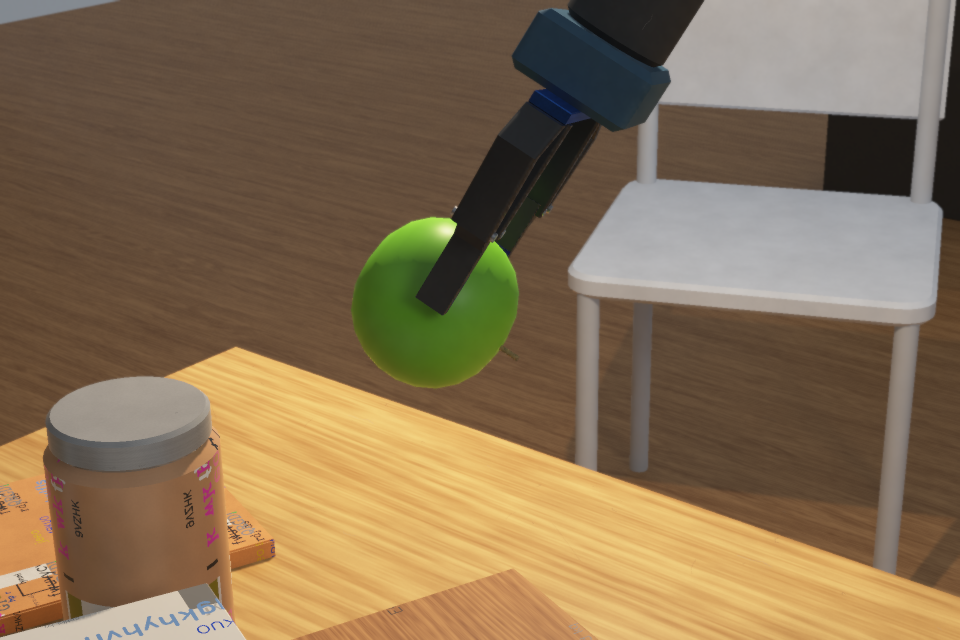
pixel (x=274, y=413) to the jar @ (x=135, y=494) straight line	14.1 inches.
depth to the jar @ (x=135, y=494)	27.6 inches.
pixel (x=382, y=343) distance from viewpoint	29.0 inches.
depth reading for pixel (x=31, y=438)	40.5 inches.
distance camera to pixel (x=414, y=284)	28.5 inches.
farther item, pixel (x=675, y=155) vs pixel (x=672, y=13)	Pixel (x=675, y=155).
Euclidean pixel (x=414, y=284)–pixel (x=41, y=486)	13.3 inches.
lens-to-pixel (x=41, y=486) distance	37.2 inches.
